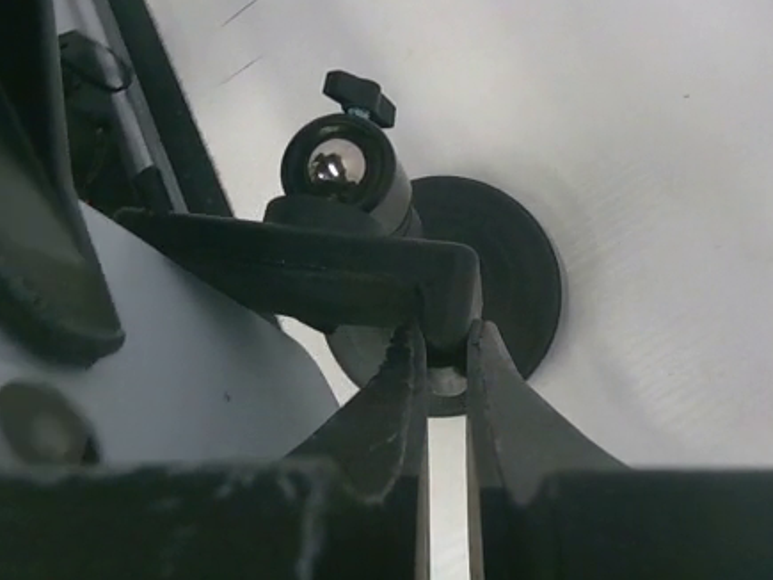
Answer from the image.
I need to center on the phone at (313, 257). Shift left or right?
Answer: Left.
